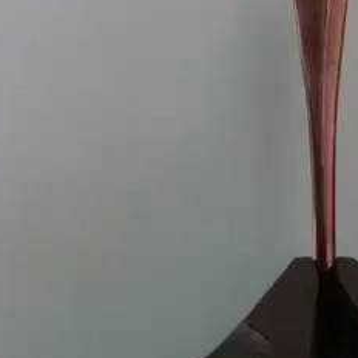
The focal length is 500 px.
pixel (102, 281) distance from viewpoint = 14.2 cm
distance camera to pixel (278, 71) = 14.7 cm
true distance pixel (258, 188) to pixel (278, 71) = 3.6 cm
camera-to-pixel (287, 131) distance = 14.3 cm
